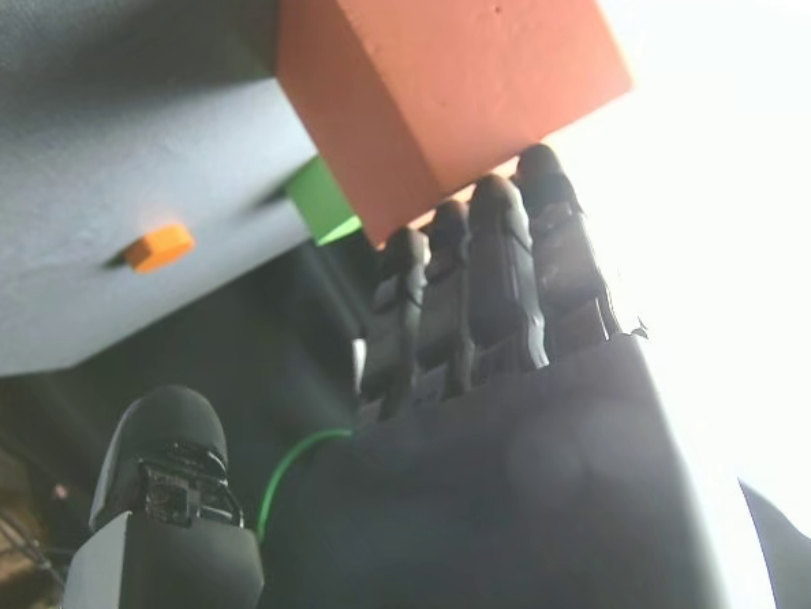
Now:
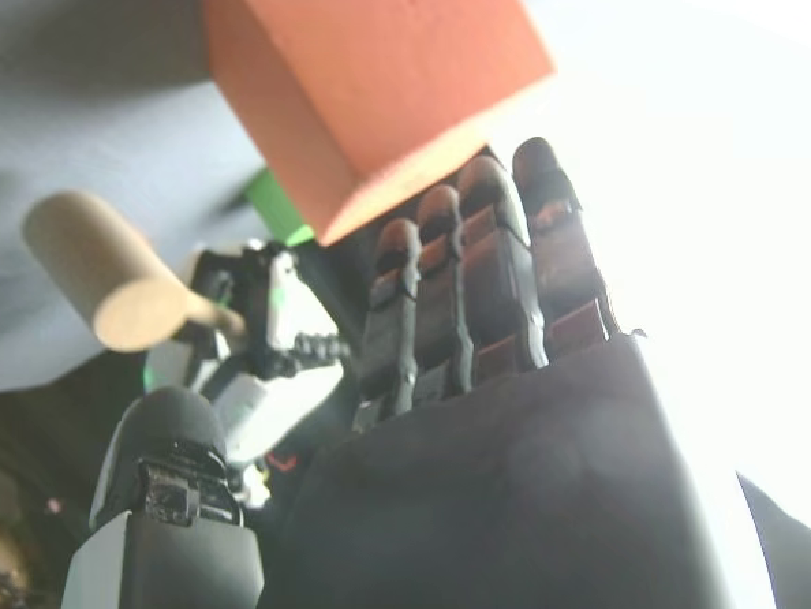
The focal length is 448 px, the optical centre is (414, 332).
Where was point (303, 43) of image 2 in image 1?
[394, 51]
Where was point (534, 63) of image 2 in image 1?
[614, 80]
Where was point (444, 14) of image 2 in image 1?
[529, 25]
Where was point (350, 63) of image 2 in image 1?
[438, 74]
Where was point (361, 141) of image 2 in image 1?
[445, 153]
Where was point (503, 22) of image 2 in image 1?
[585, 35]
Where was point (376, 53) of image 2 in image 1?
[463, 64]
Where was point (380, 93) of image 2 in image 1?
[465, 105]
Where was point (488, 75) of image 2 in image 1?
[569, 89]
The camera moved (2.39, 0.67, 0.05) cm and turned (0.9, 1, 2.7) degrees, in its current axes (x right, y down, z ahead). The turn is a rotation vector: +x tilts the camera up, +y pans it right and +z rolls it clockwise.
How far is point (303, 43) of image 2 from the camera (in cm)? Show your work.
Match in image 1: (394, 51)
Lens distortion: small
With the camera's turn undone = (394, 51) rotated by (-0.9, -1, -2.7) degrees = (373, 62)
Disparity in x = 373 - 303 = 70 px
Pixels from centre = 373 - 414 = -41 px
Depth = (focal length * move right - pixels from centre * move ahead) / disparity = (448 * 2.39 - (-41) * 0.05) / 70 = (1070.72 - (-2.05)) / 70 = 1072.77 / 70 = 15.3 cm
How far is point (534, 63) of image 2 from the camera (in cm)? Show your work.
Match in image 1: (614, 80)
Lens distortion: small
With the camera's turn undone = (614, 80) rotated by (-0.9, -1, -2.7) degrees = (591, 82)
Disparity in x = 591 - 534 = 57 px
Pixels from centre = 591 - 414 = 177 px
Depth = (focal length * move right - pixels from centre * move ahead) / disparity = (448 * 2.39 - 177 * 0.05) / 57 = (1070.72 - 8.85) / 57 = 1061.87 / 57 = 18.6 cm
